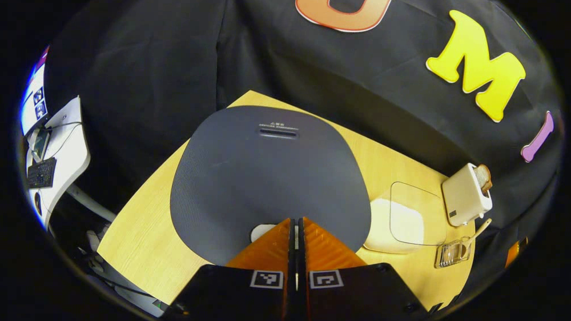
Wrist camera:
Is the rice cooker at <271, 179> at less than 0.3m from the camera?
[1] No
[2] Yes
2
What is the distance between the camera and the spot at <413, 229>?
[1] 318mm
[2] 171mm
1
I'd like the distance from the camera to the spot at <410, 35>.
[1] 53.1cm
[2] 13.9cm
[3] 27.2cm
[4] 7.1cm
3
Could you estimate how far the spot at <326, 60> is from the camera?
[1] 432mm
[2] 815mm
1
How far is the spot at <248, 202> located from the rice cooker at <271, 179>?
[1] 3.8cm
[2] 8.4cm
1
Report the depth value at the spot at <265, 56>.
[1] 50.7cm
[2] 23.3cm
1
